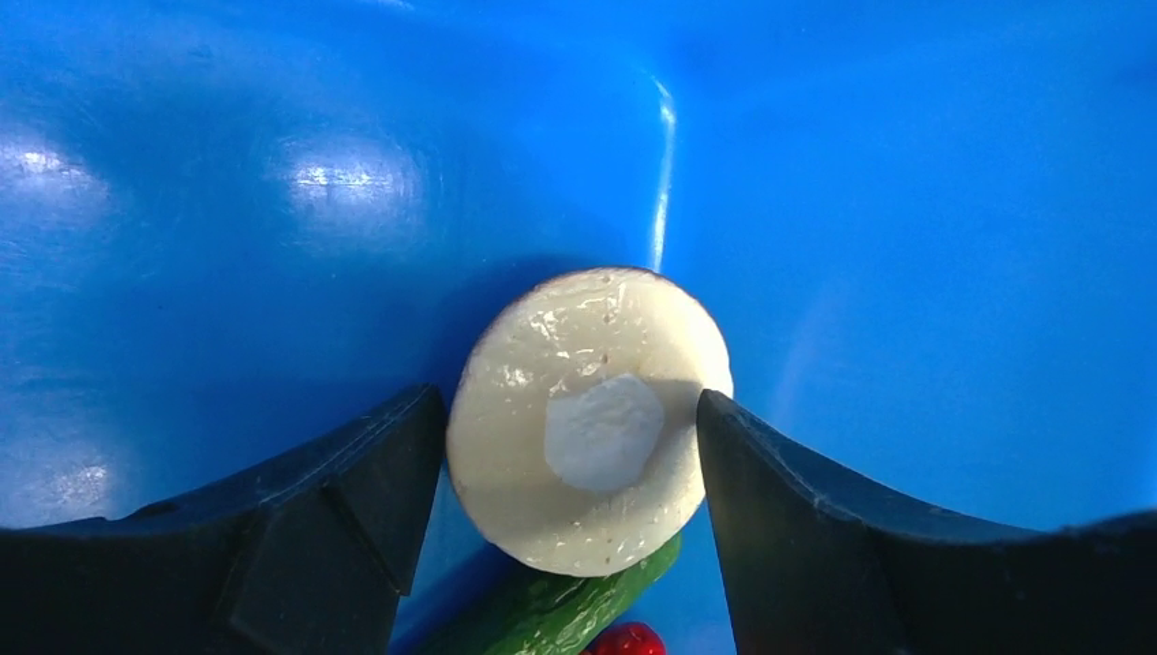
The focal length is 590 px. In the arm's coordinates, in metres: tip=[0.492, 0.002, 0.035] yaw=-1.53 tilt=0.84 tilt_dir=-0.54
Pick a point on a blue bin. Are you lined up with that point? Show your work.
Blue bin: pixel (888, 205)
Spot straight below the gripper: (567, 400)
Error right in the picture ≈ 0.062 m
Error up in the picture ≈ 0.048 m
Picture right, in the arm's axes = (cos(yaw), sin(yaw)) = (cos(-1.53), sin(-1.53)) = (0.041, -0.999)
Picture up, in the arm's axes = (-sin(yaw), cos(yaw)) = (0.999, 0.041)
Move = error right · picture right + error up · picture up = 0.062 · (0.041, -0.999) + 0.048 · (0.999, 0.041) = (0.050, -0.060) m
Target = tip + move = (0.492, 0.002) + (0.050, -0.060) = (0.542, -0.058) m
Length of the move = √(0.050² + (-0.060)²) = 0.078 m
Lined up (within 0.02 m)? 0.078 ≥ 0.02, so no
